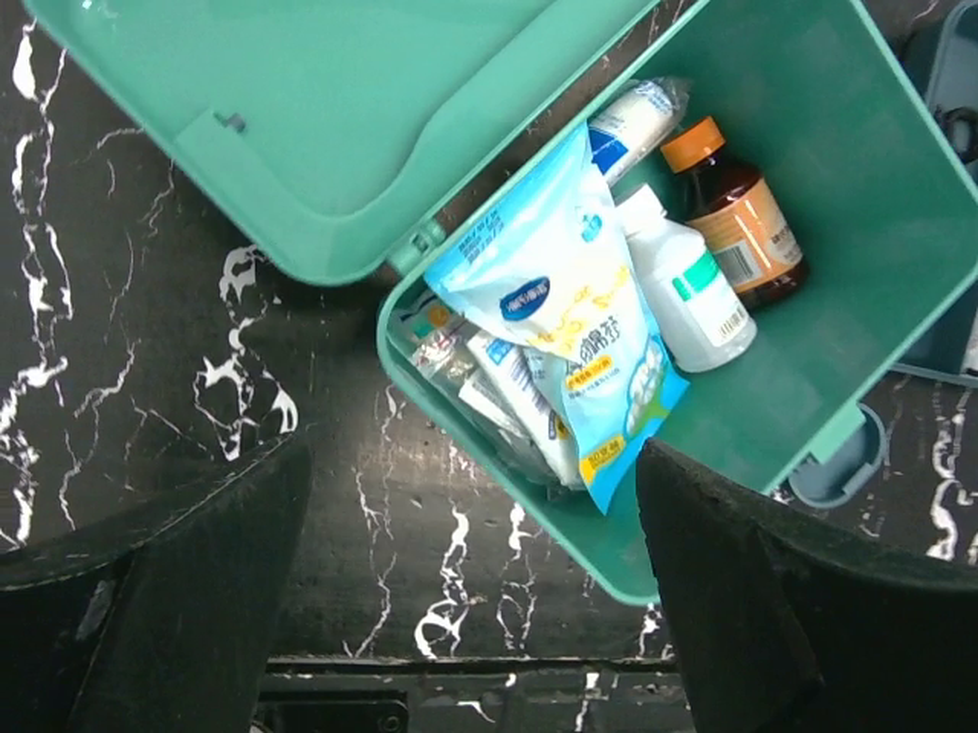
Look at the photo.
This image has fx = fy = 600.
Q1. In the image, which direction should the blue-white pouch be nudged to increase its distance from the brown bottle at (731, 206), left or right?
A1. left

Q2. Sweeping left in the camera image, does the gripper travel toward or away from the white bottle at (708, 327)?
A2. away from

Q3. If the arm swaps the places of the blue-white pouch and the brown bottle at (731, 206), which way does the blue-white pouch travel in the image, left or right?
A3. right

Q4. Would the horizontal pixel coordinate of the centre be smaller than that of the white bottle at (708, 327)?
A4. yes

